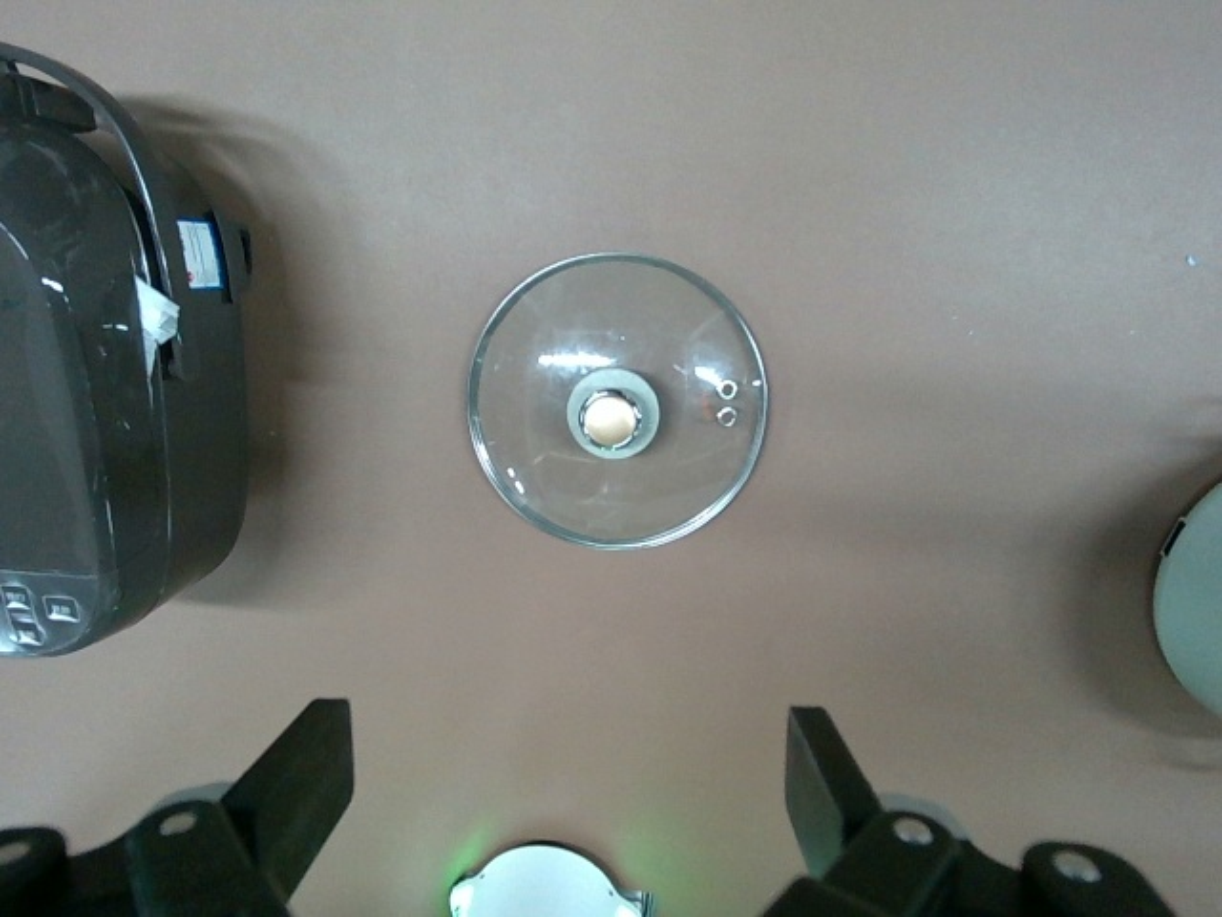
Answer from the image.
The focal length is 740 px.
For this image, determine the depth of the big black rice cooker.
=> roughly 0.430 meters
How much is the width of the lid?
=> roughly 0.239 meters
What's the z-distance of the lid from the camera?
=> roughly 0.535 meters
